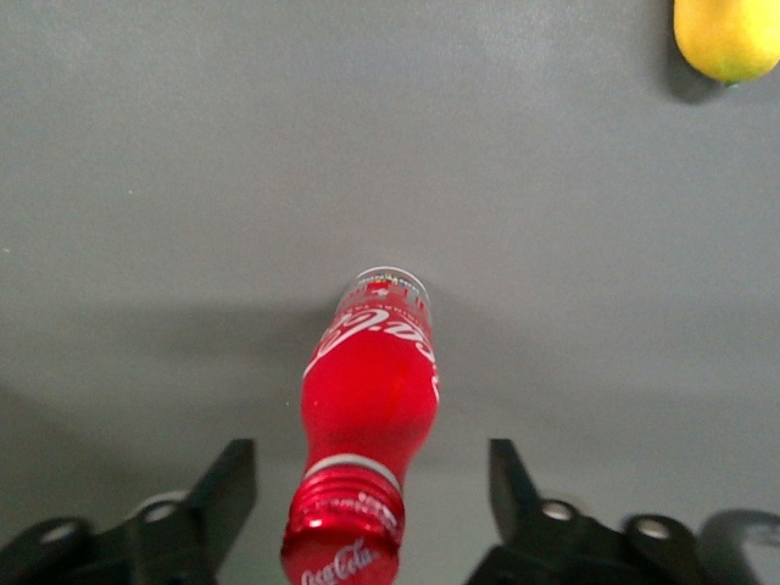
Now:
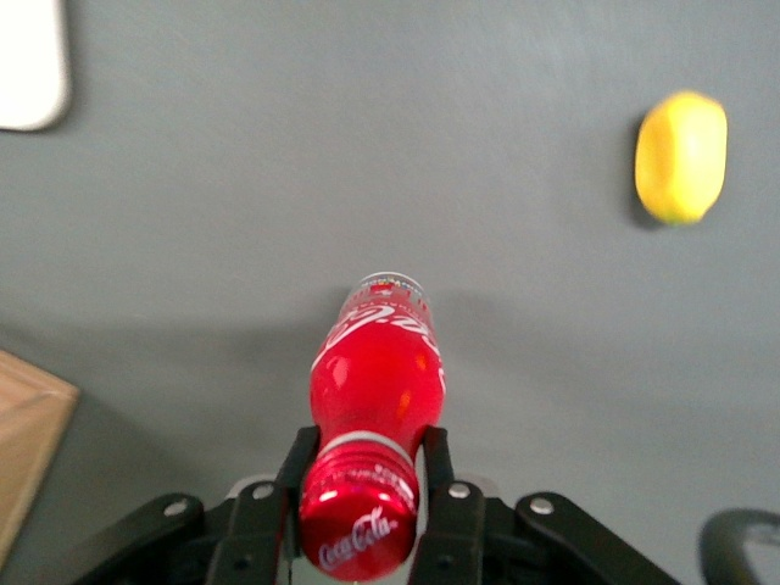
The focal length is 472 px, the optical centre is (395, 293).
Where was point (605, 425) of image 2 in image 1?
[630, 379]
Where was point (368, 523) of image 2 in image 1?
moved
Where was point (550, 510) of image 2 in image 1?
on the gripper
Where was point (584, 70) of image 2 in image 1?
out of view
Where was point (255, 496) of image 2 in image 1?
on the gripper
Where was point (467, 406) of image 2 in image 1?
[445, 358]
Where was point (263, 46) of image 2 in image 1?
out of view
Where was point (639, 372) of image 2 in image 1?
[676, 305]
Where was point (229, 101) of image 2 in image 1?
out of view
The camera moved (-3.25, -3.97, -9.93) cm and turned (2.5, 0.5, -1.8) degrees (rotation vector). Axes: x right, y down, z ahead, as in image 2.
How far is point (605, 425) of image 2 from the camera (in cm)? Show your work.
Same point in image 1: (630, 379)
Lens distortion: small
Without the rotation = (630, 379) rotated by (-2.5, -0.5, 1.8) degrees = (624, 407)
Shift in x = 624 − 605 = 19 px
Pixels from centre = 624 − 395 = 229 px
Depth = (focal length × move right − pixels from centre × move ahead) / shift = (472 × (-3.25) − 229 × (-9.93)) / 19 = (-1534 − (-2273.97)) / 19 = 739.97 / 19 = 38.9 cm
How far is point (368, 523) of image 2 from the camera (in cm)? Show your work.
Same point in image 1: it moved, so can't triangulate
Estimated depth ≈ 10.4 cm
